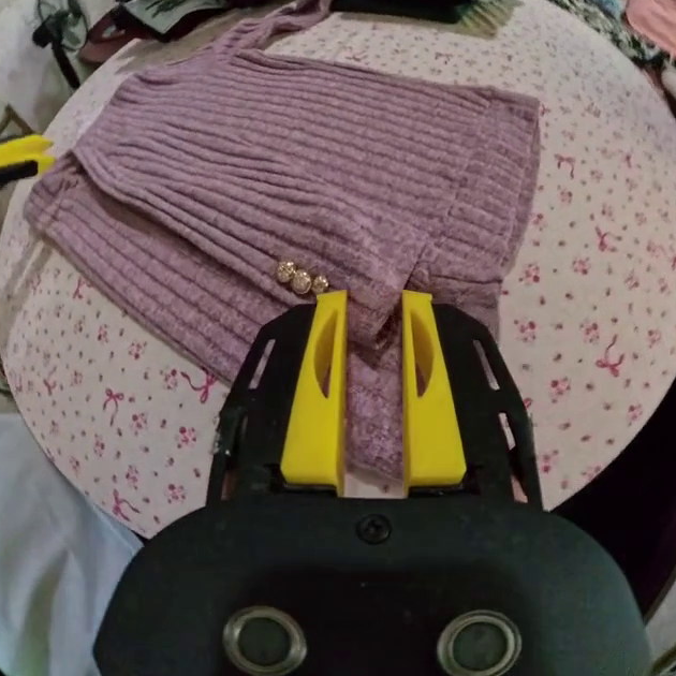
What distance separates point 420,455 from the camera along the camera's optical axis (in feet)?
0.215

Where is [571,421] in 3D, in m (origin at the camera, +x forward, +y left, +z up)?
(0.154, -0.147, -0.059)

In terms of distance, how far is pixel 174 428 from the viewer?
194mm

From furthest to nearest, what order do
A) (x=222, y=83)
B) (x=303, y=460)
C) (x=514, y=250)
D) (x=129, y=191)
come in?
(x=222, y=83), (x=129, y=191), (x=514, y=250), (x=303, y=460)

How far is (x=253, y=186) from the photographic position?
0.206 meters

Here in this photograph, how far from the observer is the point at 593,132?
0.191m

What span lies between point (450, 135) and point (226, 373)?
251mm

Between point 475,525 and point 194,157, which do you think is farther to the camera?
point 194,157

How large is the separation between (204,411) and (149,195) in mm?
188

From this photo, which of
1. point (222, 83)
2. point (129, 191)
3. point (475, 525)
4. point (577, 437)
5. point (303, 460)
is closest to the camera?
point (475, 525)

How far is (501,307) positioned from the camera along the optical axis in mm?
176

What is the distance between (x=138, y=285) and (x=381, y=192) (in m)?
0.201

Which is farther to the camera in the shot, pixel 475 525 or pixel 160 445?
pixel 160 445

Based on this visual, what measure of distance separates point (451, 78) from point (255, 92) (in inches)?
8.54

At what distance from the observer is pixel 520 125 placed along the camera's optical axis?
19.1cm

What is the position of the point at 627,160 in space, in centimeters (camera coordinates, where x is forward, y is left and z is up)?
(17.8, -29.7, 17.4)

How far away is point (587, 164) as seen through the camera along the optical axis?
185mm

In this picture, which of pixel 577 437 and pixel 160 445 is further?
pixel 160 445

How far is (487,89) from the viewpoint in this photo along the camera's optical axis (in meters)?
0.198

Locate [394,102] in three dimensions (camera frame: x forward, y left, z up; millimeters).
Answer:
(222, -48, 219)

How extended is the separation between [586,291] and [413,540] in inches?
8.46

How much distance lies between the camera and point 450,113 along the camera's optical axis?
0.208m

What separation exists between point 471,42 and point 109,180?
1.539ft
